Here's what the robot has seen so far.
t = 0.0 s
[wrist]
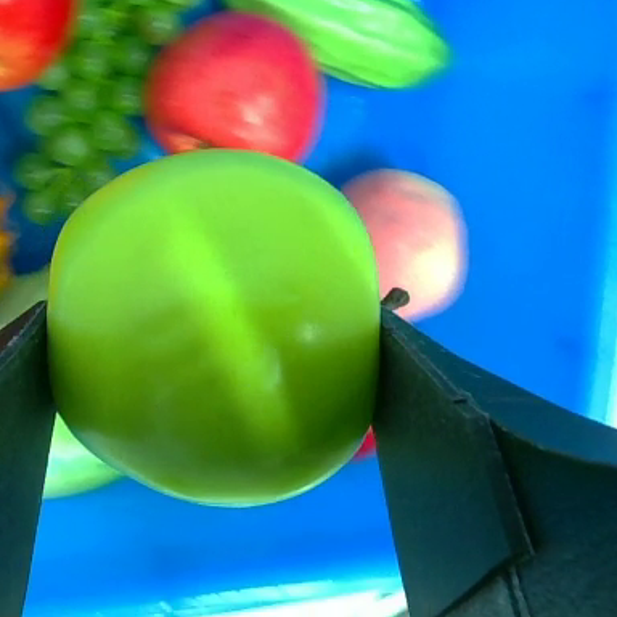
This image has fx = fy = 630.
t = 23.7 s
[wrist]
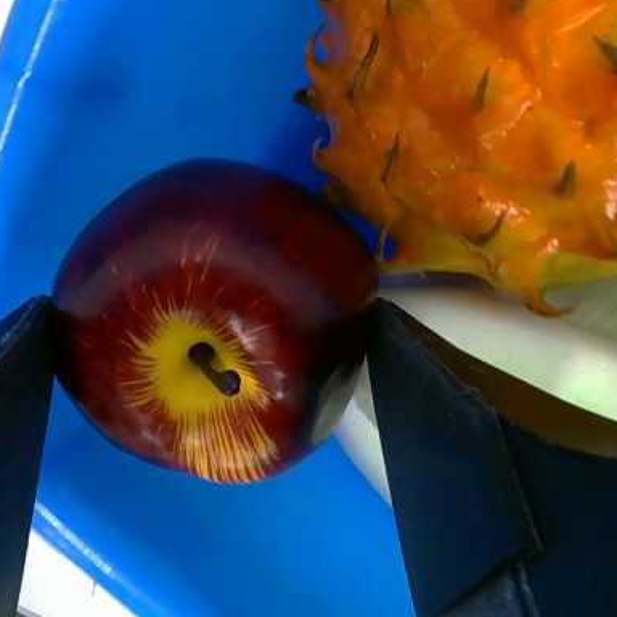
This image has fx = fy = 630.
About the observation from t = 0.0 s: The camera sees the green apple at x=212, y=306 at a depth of 11.2 centimetres.
